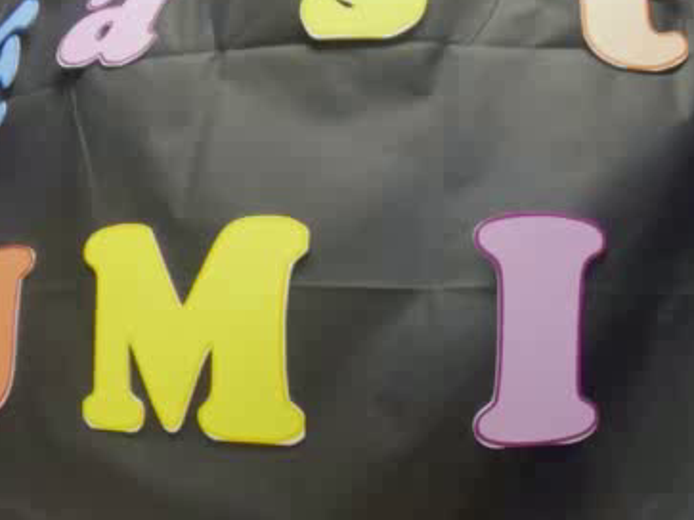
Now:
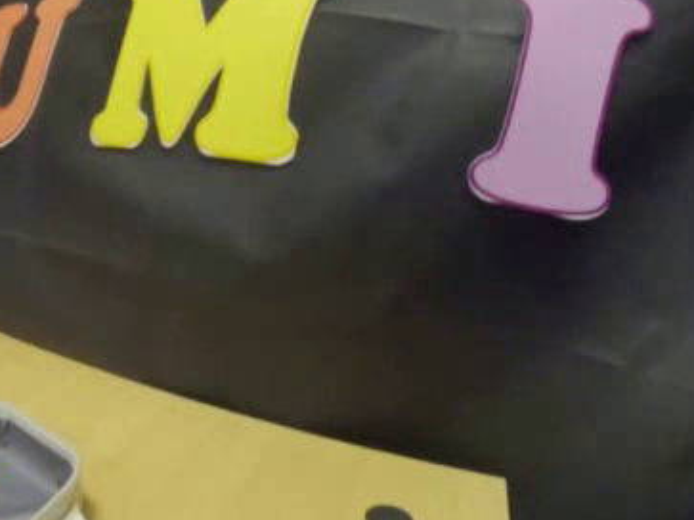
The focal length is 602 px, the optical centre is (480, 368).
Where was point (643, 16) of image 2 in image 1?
[596, 239]
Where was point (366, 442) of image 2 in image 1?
out of view
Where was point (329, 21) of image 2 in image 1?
[307, 295]
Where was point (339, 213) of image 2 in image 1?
[364, 486]
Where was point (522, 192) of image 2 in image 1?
[523, 432]
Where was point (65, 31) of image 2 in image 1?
[27, 295]
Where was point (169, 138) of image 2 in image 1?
[171, 424]
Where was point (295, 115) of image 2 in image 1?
[296, 396]
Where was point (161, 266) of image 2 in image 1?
out of view
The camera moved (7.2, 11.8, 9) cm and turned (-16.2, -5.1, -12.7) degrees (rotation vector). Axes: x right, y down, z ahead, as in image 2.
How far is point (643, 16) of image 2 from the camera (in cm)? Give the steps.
Same point in image 1: (596, 239)
Lens distortion: too large to triangulate
Depth: about 57.0 cm
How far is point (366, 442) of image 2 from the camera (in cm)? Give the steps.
Same point in image 1: out of view, so can't triangulate
Depth: about 79.8 cm
